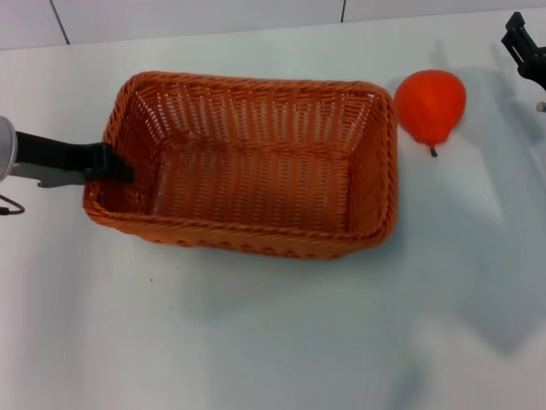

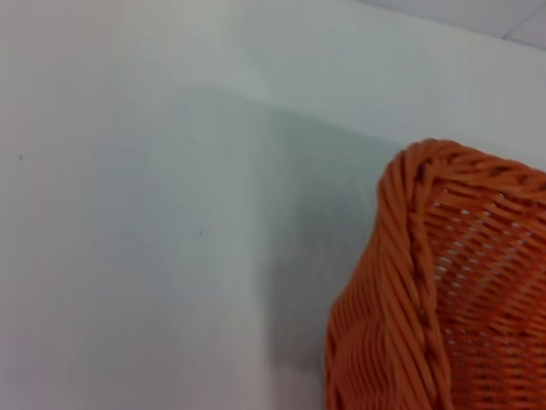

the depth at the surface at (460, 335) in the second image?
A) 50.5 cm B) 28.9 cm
B
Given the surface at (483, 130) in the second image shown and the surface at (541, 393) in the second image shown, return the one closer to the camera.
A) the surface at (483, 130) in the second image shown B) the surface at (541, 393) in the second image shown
B
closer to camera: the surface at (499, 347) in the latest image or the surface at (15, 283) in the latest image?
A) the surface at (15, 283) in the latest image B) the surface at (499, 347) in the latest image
A
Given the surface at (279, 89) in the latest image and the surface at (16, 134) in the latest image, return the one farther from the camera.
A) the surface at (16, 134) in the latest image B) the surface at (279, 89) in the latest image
B
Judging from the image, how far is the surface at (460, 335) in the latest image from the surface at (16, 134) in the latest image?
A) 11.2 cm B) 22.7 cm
B
